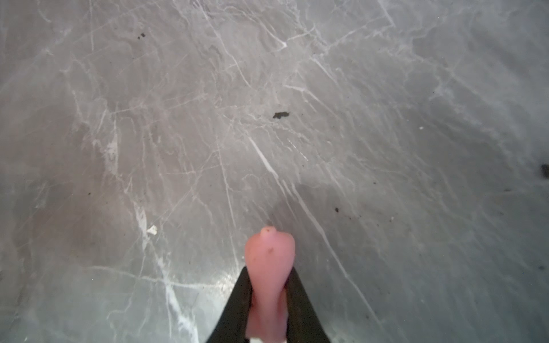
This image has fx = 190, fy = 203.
Tell me how far into the scene point x=397, y=170 sits, measured from the camera. I need it in cm. Digits only.
=> 11.2
How far is point x=397, y=170 located from point x=464, y=245? I need it in cm. Digits only.
=> 4.8
If I'm looking through this camera, how far away is point x=256, y=229? I need it in cm. Digits only.
=> 12.2
hey which is further back, point x=126, y=25 or point x=280, y=190
=> point x=126, y=25
How far off is point x=147, y=315 from whoever took this picture? I need it in cm. Digits only.
=> 12.8
